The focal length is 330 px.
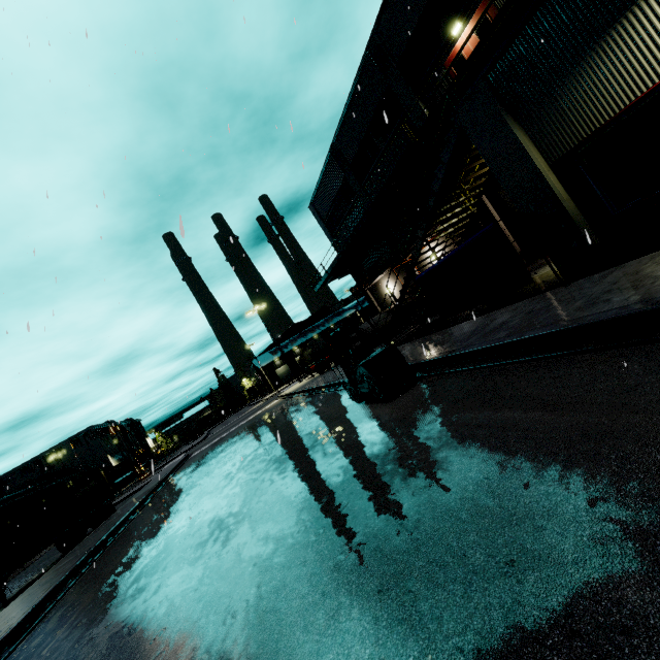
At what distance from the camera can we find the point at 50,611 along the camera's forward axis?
27.6 ft

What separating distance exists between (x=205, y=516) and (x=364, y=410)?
15.6ft

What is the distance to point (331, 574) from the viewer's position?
3275 millimetres

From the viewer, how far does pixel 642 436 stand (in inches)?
103

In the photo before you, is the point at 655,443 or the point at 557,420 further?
the point at 557,420

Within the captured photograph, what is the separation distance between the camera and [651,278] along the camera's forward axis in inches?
191

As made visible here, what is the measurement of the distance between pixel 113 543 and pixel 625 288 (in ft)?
54.9

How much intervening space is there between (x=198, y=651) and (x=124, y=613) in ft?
10.6

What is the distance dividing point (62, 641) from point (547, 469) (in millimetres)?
8507

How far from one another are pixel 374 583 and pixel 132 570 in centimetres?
750

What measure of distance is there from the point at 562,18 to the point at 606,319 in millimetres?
5590

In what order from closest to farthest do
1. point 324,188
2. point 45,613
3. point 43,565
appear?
1. point 45,613
2. point 43,565
3. point 324,188

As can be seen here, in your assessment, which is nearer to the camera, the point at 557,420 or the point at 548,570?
the point at 548,570

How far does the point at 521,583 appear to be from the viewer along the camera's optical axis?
2.11 metres

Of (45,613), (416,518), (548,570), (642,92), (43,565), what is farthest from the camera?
(43,565)

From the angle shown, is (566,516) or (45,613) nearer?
(566,516)

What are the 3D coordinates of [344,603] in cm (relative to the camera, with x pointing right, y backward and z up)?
(13, -282, -234)

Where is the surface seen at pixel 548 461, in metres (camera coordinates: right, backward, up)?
(1.97, -2.99, -1.19)

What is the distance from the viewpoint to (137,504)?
17.5 meters

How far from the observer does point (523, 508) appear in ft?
8.69

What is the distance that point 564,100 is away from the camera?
21.0 feet

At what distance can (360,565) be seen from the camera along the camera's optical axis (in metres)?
3.15

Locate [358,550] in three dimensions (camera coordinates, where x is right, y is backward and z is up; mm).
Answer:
(292, -3393, -2263)
